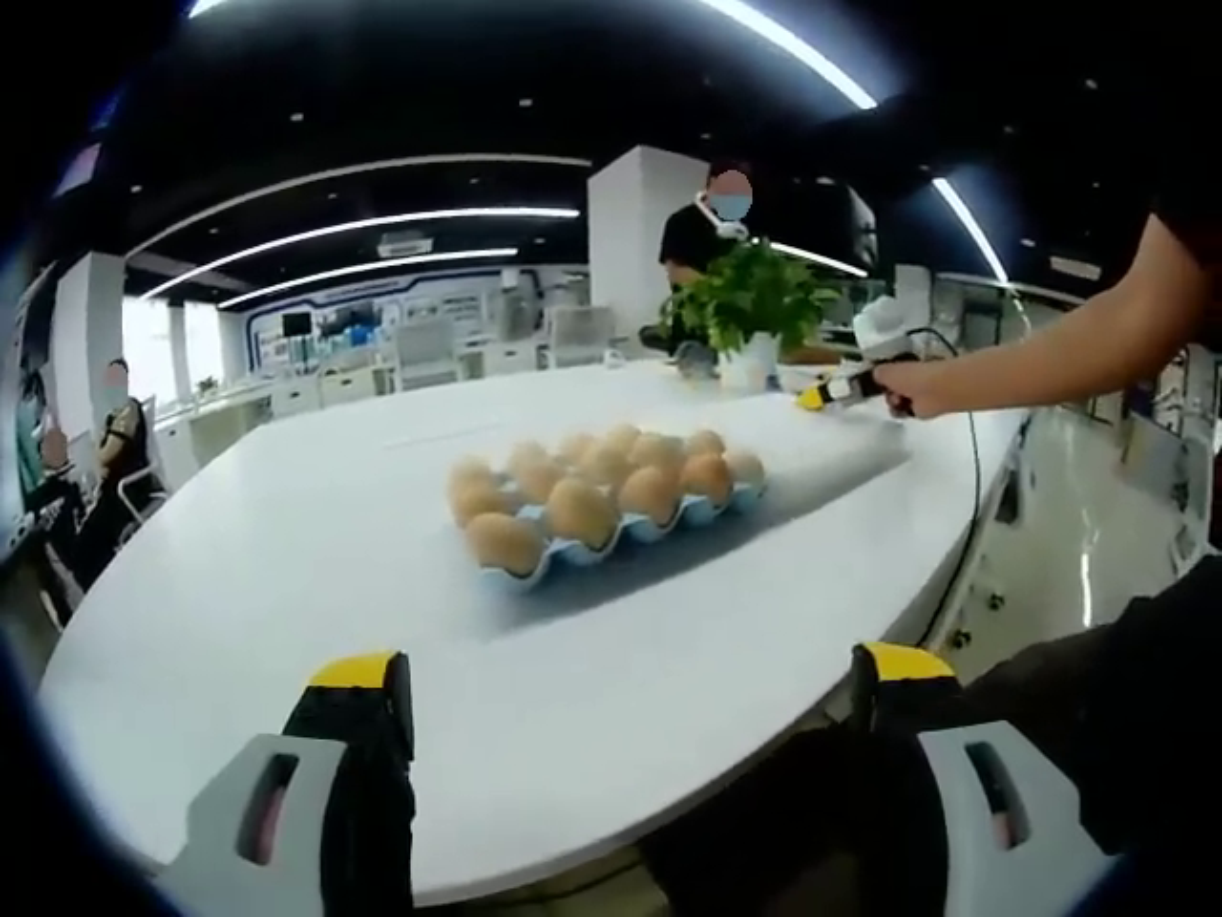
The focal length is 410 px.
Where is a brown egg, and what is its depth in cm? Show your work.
Position in the image: (652, 491)
Edge pixels: (624, 483), (676, 503)
Size in pixels = sqrt((676 - 624)**2 + (503 - 483)**2) = 56 px
Actual size ~ 3.6 cm
Distance from the camera = focal length * actual size / size in pixels = 410 * 3.6 / 56 = 26.4 cm
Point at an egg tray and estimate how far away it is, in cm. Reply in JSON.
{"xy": [697, 511], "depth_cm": 28.5}
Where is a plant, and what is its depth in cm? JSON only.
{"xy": [757, 291], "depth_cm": 75.0}
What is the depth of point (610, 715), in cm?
16.2
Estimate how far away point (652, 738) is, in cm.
15.0
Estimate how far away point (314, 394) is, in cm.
205.0
